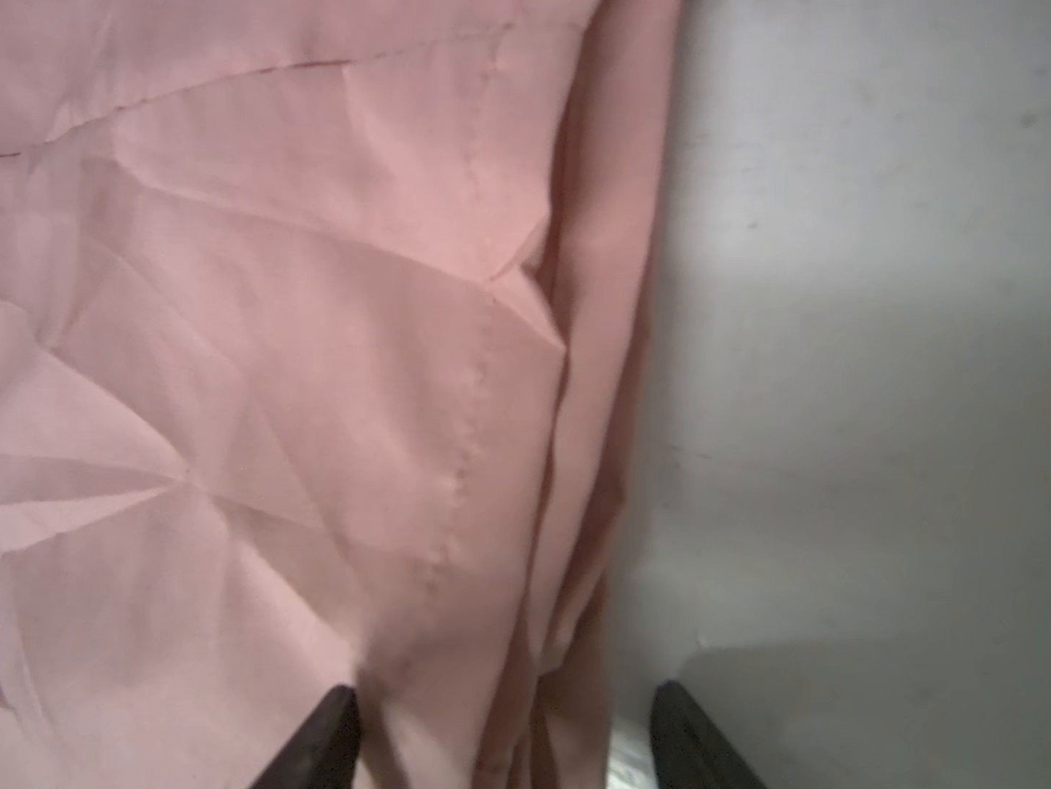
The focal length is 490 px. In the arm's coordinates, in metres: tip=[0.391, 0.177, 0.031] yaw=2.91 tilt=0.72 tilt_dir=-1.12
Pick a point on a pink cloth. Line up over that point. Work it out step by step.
Pink cloth: pixel (230, 259)
Spot straight below the gripper: (511, 698)
Gap right in the image ≈ -0.063 m
Gap up in the image ≈ 0.090 m
Image right, in the arm's axes = (cos(yaw), sin(yaw)) = (cos(2.91), sin(2.91)) = (-0.973, 0.230)
Image up, in the arm's axes = (-sin(yaw), cos(yaw)) = (-0.230, -0.973)
Move = gap right * image right + gap up * image up = -0.063 * (-0.973, 0.230) + 0.090 * (-0.230, -0.973) = (0.041, -0.102) m
New position = tip + move = (0.391, 0.177) + (0.041, -0.102) = (0.432, 0.075) m
Length of the move = sqrt(0.041^2 + (-0.102)^2) = 0.110 m
Already lined up (within 0.02 m)? 0.110 >= 0.02, so no
